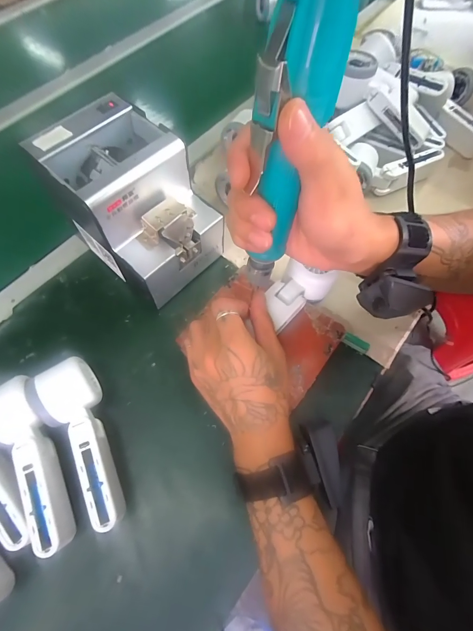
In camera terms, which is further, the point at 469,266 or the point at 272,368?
the point at 469,266

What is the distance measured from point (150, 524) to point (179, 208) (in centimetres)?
33.0

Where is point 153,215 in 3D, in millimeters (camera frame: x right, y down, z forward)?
(-91, -107, 327)

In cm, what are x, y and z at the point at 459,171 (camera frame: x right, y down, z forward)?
(35.2, -22.9, 51.1)

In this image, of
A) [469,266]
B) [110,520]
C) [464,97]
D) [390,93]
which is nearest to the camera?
[110,520]

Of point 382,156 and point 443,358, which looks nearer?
point 382,156

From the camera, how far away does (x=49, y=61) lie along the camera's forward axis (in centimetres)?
179.1

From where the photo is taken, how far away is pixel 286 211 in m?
0.22

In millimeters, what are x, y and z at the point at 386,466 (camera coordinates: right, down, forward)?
(205, 209, 432)

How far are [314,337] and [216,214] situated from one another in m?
0.18

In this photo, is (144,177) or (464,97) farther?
(464,97)

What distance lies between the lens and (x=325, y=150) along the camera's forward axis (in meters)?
0.18

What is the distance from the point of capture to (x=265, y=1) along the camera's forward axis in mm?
681

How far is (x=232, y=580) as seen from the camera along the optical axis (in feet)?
0.95

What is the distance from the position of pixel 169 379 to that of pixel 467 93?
671mm

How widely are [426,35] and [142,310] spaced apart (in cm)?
82.3

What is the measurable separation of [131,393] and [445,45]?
3.033 ft

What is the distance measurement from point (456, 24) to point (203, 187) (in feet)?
2.39

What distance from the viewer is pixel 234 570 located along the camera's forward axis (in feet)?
0.96

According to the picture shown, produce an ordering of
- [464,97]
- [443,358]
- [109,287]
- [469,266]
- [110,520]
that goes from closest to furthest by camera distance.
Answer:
[110,520]
[469,266]
[109,287]
[464,97]
[443,358]

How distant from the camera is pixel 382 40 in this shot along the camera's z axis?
48.7 centimetres

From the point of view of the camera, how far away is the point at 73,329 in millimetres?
374

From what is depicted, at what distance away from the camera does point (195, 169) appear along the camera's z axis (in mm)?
505
